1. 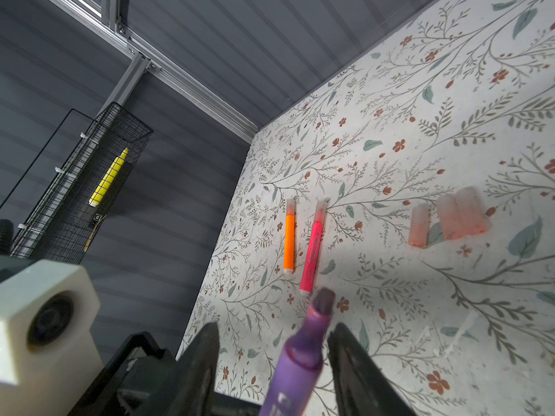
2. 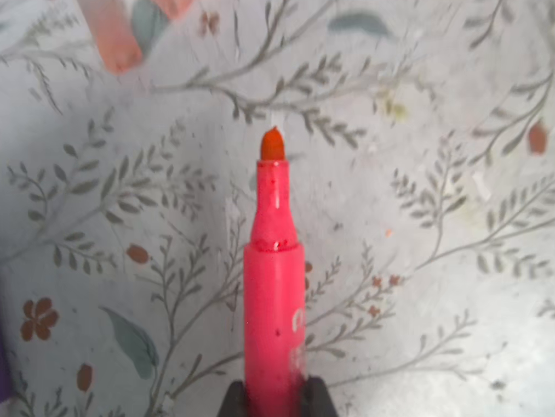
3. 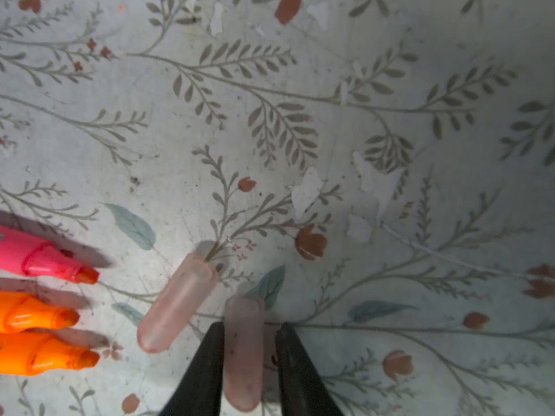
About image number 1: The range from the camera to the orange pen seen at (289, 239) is 0.388 m.
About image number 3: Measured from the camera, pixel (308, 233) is 0.092 m away.
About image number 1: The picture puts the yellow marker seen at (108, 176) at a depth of 0.444 m.
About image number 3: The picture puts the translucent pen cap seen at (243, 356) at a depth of 0.092 m.
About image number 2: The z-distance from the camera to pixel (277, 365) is 0.087 m.
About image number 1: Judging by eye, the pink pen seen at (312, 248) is 0.336 m from the camera.
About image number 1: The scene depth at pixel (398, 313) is 0.227 m.
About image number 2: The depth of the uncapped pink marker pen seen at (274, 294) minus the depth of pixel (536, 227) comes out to -0.048 m.
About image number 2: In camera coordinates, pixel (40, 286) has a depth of 0.151 m.
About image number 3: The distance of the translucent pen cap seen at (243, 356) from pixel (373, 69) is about 0.111 m.
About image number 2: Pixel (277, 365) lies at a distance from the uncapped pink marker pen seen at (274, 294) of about 0.015 m.
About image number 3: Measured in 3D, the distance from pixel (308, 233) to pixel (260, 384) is 0.062 m.
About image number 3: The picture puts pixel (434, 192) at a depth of 0.090 m.
